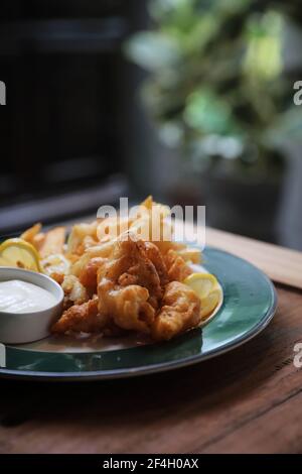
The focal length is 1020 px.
Q: What does the battered fried fish at (131, 284) measure across?
A: 8.1 centimetres
B: 3.3 centimetres
C: 5.2 centimetres
A: C
Q: Distance of the lemon wedge at (205, 291) relative to the battered fried fish at (131, 284)?
A: 5.4 centimetres
B: 8.1 centimetres
A: B
